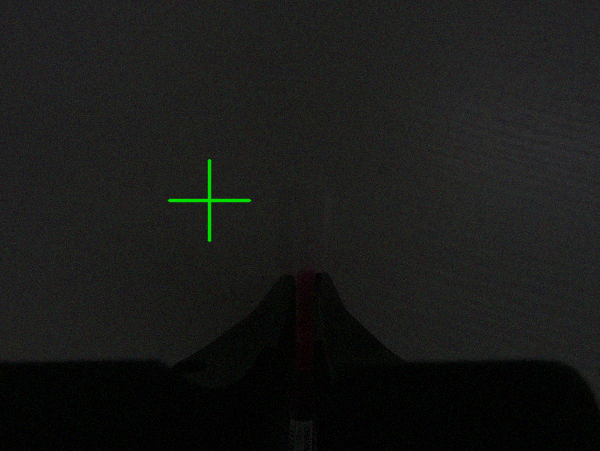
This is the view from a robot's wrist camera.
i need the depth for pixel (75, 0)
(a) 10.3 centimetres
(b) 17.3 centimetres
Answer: (b)
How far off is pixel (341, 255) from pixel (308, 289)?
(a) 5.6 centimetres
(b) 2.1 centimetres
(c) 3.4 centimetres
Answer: (b)
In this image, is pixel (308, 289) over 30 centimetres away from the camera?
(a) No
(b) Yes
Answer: (a)
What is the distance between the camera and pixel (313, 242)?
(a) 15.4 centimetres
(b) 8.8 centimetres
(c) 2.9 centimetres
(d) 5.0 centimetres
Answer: (a)
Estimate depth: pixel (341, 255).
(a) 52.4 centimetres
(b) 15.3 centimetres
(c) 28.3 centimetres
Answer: (b)
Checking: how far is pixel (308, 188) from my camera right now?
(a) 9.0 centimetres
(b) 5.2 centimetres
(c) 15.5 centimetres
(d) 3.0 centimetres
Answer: (c)
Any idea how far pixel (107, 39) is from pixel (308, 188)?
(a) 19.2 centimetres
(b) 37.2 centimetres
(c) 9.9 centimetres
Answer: (c)
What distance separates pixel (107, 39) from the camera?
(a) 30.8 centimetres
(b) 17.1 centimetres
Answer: (b)
